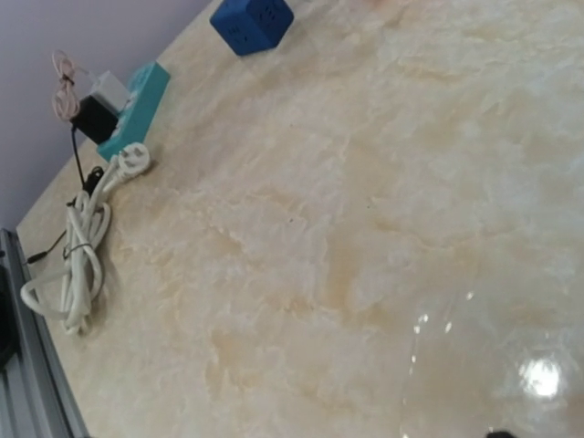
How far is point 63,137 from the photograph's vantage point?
0.701 metres

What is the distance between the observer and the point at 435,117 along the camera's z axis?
309 millimetres

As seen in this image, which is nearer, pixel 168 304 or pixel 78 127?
pixel 168 304

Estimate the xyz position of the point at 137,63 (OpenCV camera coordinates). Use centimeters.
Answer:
(-25.0, -25.9, 73.2)

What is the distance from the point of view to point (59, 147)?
2.305 feet

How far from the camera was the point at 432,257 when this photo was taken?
252 mm

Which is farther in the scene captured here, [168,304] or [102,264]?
[102,264]

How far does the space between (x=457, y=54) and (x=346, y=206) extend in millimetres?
149

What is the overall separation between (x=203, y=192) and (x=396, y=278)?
0.700 ft

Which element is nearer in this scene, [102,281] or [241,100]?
[102,281]

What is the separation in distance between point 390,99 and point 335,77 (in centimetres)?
7.4

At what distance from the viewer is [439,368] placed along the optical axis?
0.216m

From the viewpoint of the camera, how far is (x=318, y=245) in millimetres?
305

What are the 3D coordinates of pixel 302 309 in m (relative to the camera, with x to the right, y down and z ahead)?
(0.009, 0.055, 0.282)

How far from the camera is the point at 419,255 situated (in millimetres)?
258

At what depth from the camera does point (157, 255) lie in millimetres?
399

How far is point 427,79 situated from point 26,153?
2.030 ft
